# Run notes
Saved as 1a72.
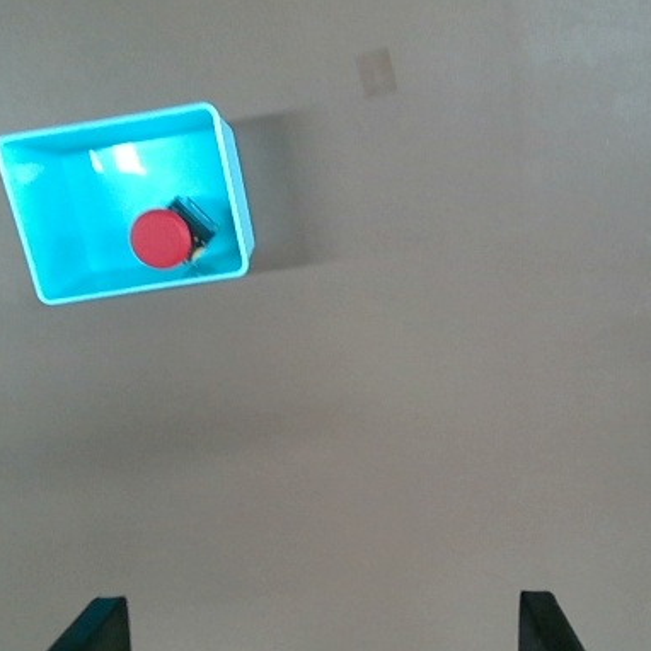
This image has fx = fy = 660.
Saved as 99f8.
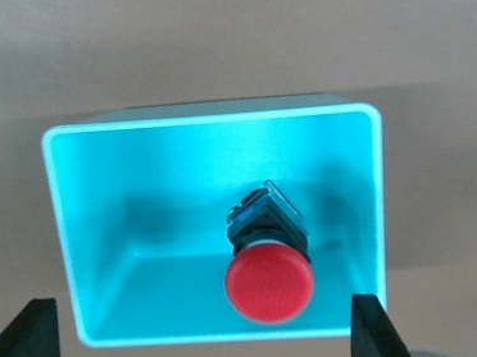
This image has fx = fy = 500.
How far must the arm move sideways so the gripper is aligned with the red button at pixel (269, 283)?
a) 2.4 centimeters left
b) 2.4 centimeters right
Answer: b)
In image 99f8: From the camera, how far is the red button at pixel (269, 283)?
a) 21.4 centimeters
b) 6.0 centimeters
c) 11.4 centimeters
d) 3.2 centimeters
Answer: a)
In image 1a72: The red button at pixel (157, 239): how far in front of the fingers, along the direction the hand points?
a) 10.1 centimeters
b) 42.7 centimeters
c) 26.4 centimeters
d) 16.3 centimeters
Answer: c)
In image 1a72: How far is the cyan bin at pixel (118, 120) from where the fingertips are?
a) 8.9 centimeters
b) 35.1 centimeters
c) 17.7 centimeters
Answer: b)
